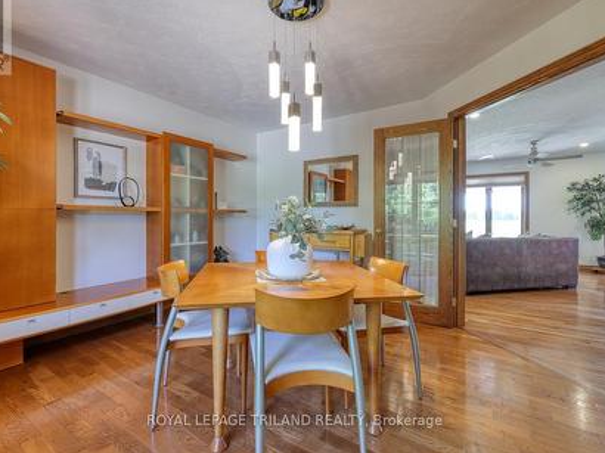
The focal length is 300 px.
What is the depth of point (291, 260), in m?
1.752
